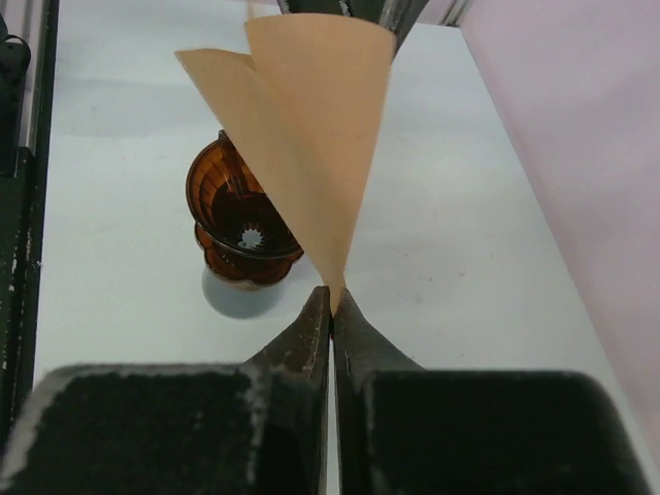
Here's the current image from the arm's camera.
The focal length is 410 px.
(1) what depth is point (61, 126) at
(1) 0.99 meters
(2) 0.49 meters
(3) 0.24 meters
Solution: 2
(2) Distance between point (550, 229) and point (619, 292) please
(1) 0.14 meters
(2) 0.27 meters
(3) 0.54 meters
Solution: 1
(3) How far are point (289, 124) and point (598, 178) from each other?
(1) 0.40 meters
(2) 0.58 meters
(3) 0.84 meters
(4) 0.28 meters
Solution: 2
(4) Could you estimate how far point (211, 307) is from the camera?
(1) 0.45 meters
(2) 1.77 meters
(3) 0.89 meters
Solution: 1
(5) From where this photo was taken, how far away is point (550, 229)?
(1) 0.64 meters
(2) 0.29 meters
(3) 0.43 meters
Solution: 1
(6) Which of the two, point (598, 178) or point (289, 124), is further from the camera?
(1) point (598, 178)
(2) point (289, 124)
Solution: 1
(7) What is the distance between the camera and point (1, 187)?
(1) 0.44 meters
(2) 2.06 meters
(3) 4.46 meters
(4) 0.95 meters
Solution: 1
